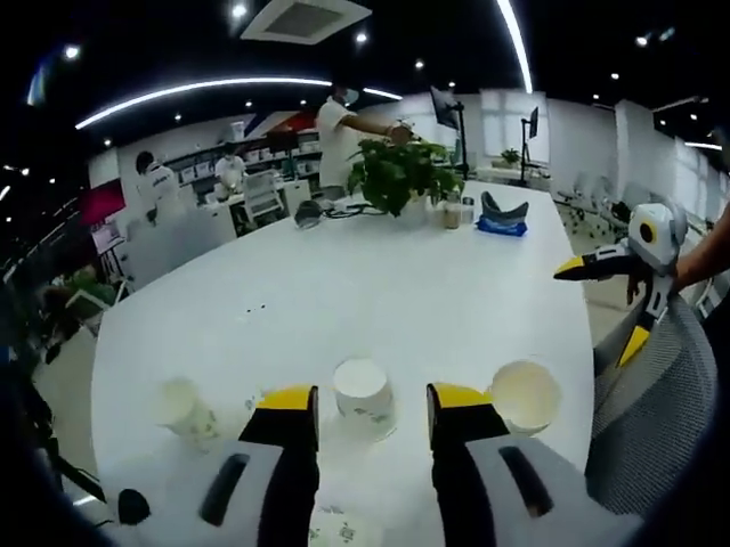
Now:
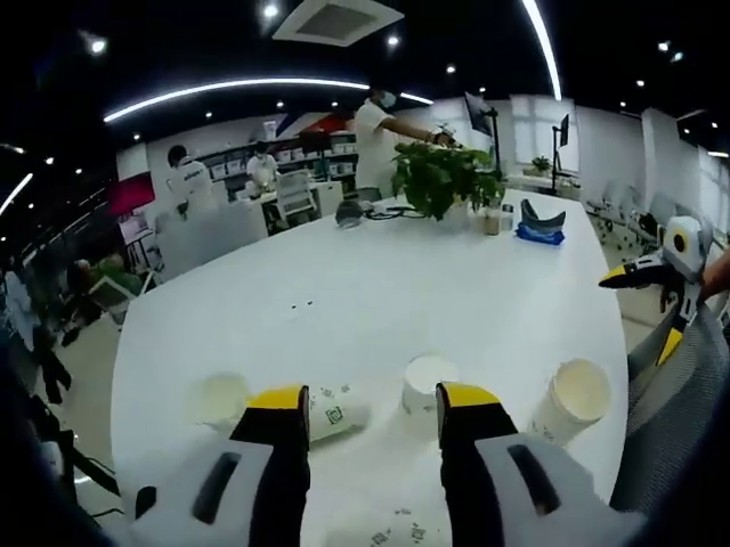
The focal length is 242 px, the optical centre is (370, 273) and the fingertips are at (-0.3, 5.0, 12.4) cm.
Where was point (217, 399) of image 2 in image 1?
[173, 403]
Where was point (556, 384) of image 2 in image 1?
[492, 390]
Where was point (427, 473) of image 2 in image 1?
[368, 474]
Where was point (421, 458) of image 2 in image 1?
[361, 458]
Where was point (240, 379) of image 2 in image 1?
[190, 383]
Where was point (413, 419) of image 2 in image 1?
[348, 421]
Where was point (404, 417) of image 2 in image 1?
[340, 419]
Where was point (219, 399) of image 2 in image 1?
[175, 403]
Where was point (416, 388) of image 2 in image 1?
[343, 391]
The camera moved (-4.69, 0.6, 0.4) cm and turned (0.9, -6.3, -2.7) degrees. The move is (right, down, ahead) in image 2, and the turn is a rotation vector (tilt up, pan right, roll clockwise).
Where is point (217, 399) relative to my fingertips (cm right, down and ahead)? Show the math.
Same point in image 1: (173, 403)
Lens distortion: too large to triangulate
Depth by eye ~ 18.2 cm
Right of the camera ~ -15.5 cm
Down from the camera ~ 12.8 cm
Offset = (right, down, depth) - fingertips = (-15.5, 12.8, 18.2) - (-0.3, 5.0, 12.4) = (-15.2, 7.8, 5.8) cm
Would the fingertips close on that exact spot? no
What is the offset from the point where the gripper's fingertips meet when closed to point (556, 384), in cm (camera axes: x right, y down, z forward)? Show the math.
Same point in image 1: (492, 390)
Lens distortion: too large to triangulate
Depth by eye ~ 14.5 cm
Right of the camera ~ 16.0 cm
Down from the camera ~ 9.6 cm
Offset = (right, down, depth) - fingertips = (16.0, 9.6, 14.5) - (-0.3, 5.0, 12.4) = (16.3, 4.6, 2.1) cm
Would the fingertips close on that exact spot? no
